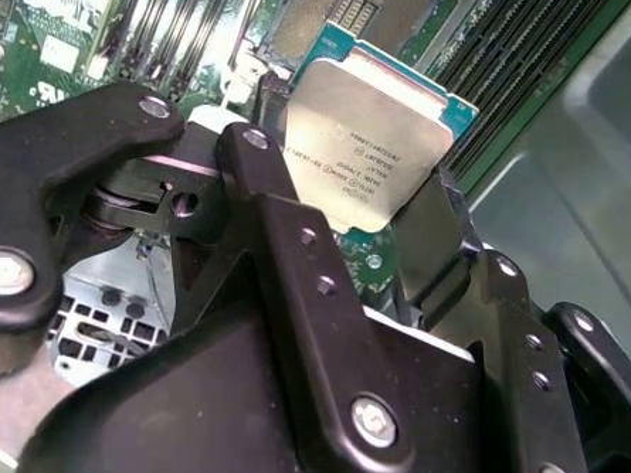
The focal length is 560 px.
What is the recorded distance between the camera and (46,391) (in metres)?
0.064

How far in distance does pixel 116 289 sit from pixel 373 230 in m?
0.205

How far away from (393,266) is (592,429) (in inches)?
7.28

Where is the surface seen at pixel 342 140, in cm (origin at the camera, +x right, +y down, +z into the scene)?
(0.7, -2.5, 14.4)

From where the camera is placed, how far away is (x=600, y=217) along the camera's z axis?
0.619ft

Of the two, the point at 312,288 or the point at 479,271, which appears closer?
the point at 312,288

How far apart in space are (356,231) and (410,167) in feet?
0.084

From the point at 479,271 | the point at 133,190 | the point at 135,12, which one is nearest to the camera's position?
the point at 133,190

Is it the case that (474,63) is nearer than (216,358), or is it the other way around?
(216,358)

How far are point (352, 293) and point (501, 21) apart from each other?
17.2cm

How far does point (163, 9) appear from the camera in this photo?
0.669 feet

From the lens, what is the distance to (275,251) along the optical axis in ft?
0.265

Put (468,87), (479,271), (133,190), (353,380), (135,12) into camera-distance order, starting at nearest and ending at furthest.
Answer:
(353,380)
(133,190)
(479,271)
(135,12)
(468,87)

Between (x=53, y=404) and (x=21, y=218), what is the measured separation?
23mm

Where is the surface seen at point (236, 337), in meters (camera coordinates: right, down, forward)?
(-0.010, 0.013, 0.073)

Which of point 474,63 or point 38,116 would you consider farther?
point 474,63

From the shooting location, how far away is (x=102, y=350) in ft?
0.978

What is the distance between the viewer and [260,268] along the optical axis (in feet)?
0.272

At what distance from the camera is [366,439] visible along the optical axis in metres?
0.062

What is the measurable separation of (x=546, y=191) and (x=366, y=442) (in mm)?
182

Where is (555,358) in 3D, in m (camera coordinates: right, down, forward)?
(0.041, 0.021, 0.098)

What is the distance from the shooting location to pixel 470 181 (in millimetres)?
258

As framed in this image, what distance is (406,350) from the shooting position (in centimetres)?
9.0
